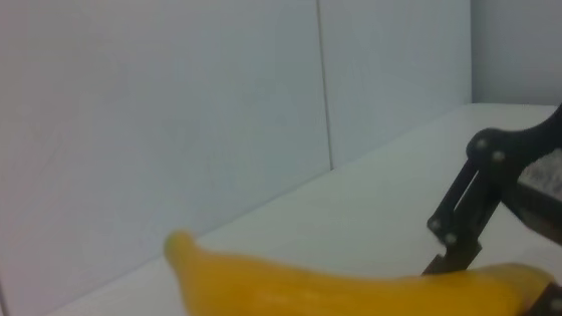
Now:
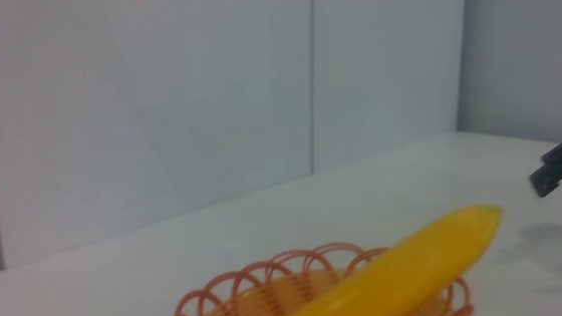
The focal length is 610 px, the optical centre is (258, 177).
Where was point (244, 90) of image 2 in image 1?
[253, 90]
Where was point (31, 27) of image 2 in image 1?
[10, 52]
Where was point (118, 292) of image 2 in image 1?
out of view
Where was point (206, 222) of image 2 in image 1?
[228, 243]
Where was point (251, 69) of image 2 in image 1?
[258, 66]
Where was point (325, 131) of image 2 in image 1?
[340, 122]
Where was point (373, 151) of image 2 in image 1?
[390, 136]
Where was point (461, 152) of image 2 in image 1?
[483, 127]
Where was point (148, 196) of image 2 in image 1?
[161, 222]
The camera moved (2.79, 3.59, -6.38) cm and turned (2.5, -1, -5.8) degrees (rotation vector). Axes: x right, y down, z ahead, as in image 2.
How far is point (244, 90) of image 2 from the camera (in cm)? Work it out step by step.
Same point in image 1: (253, 90)
Lens distortion: small
Corrected for the turn = (253, 90) rotated by (-2.5, 1, 5.8) degrees = (271, 117)
Parallax in x = 271 - 244 = 27 px
Pixels from centre = 271 - 258 = 13 px
Depth = (focal length * move right - pixels from centre * move ahead) / parallax = (610 * 2.79 - 13 * (-6.38)) / 27 = (1701.9 - (-82.94)) / 27 = 1784.84 / 27 = 66.1 cm
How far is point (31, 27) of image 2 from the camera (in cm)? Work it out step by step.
Same point in image 1: (10, 52)
Lens distortion: small
Corrected for the turn = (10, 52) rotated by (-2.5, 1, 5.8) degrees = (37, 57)
Parallax in y = 57 - 27 = 30 px
Pixels from centre = 57 - 177 = -120 px
Depth = (focal length * move down - pixels from centre * move ahead) / parallax = (610 * 3.59 - (-120) * (-6.38)) / 30 = (2189.9 - 765.6) / 30 = 1424.3 / 30 = 47.5 cm
